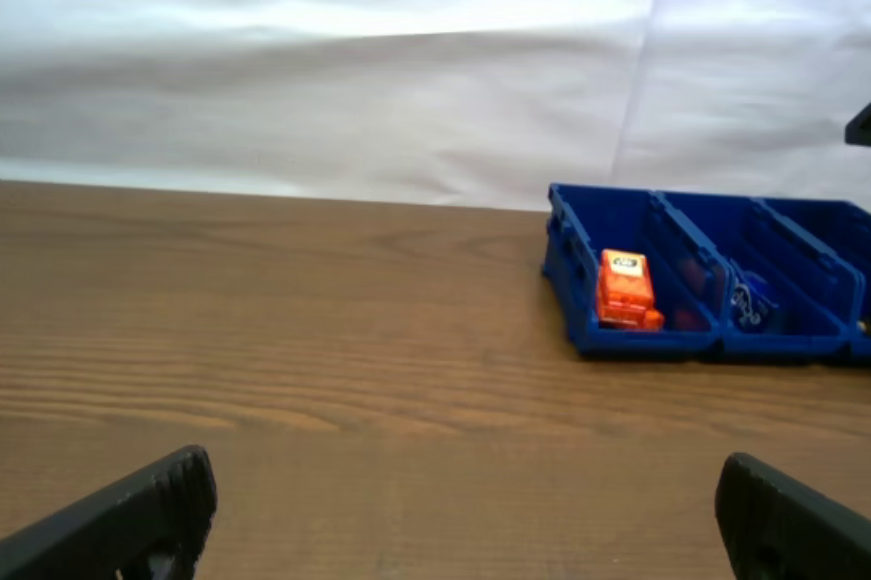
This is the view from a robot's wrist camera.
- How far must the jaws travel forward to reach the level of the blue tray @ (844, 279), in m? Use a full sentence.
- In the pointing direction, the distance still to close between the jaws and the blue tray @ (844, 279) is 0.289 metres.
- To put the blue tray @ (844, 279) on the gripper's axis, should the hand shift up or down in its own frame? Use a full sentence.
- To aim directly at the blue tray @ (844, 279), the end effector must shift, in its own frame, down.
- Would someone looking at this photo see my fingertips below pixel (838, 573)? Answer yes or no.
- No.
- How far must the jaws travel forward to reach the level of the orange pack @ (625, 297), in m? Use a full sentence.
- In the pointing direction, the distance still to close between the jaws and the orange pack @ (625, 297) is 0.294 metres.
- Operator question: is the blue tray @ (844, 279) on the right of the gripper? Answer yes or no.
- Yes.
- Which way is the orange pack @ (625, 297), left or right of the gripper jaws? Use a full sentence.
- From the hand's current position, the orange pack @ (625, 297) is to the right.
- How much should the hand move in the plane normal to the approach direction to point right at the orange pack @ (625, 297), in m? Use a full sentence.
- The in-plane displacement from the gripper axis to the orange pack @ (625, 297) amounts to 0.112 metres to the right and 0.109 metres down.
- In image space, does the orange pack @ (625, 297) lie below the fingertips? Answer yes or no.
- No.
